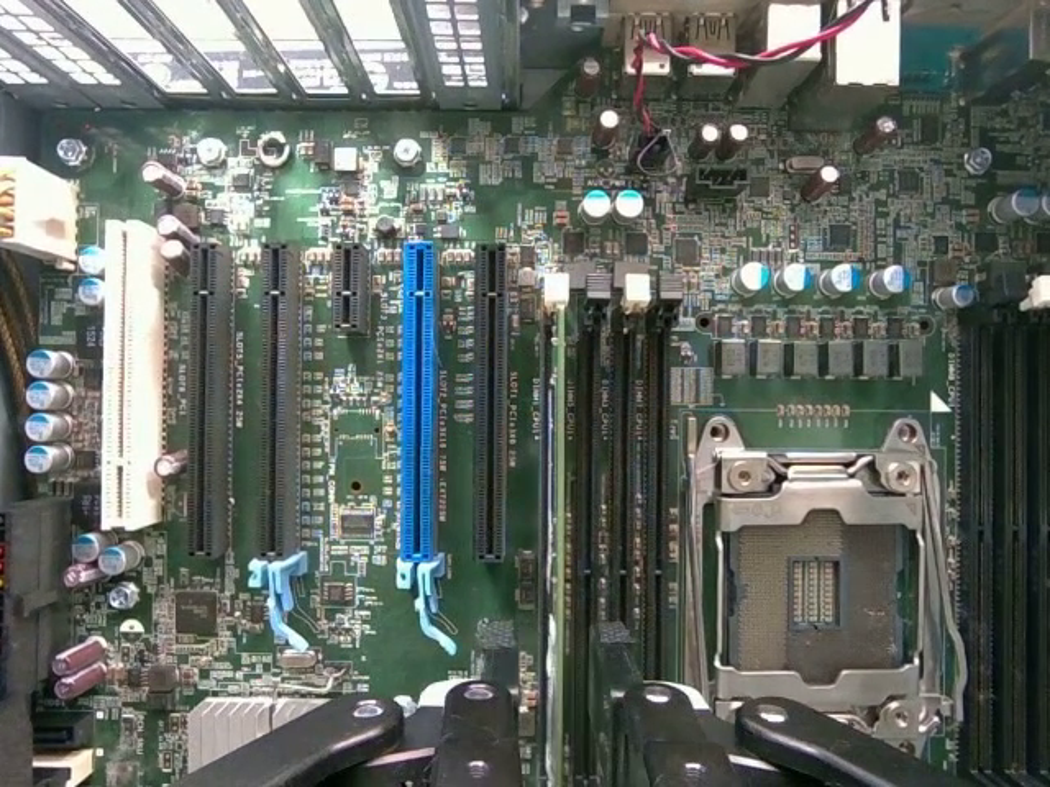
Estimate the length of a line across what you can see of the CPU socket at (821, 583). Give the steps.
Real size ≈ 7.8 cm
Endpoints: (682, 581), (946, 585)
Size in pixels = √((946 − 682)² + (585 − 581)²) = 264 px
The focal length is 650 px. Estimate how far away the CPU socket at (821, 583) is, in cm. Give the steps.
Distance from the camera = focal length × real size / size in pixels = 650 × 7.8 / 264 = 19.2 cm
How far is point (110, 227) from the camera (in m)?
0.178
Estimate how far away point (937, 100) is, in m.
0.196
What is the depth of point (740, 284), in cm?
18.9
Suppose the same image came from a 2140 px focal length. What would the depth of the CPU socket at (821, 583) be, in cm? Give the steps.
Distance from the camera = focal length × real size / size in pixels = 2140 × 7.8 / 264 = 63.2 cm
